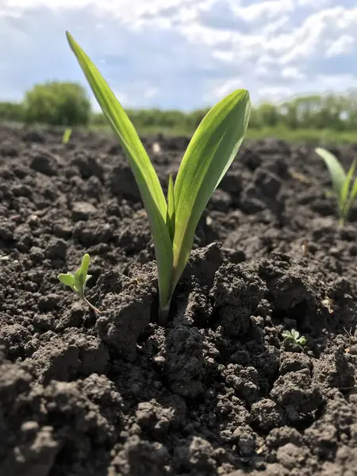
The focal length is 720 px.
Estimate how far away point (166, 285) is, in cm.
20.5
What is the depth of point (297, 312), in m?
0.230
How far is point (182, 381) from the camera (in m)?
0.190
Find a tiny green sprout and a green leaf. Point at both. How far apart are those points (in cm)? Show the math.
Tiny green sprout: pixel (187, 179), depth ~ 20.5 cm
Green leaf: pixel (137, 167), depth ~ 19.0 cm
Gap across the image ~ 1.4 cm
Depth gap = 20.5 - 19.0 = 1.5 cm
Straight-line distance = sqrt(gap across the image**2 + depth gap**2) = sqrt(1.4**2 + 1.5**2) = 2.1 cm
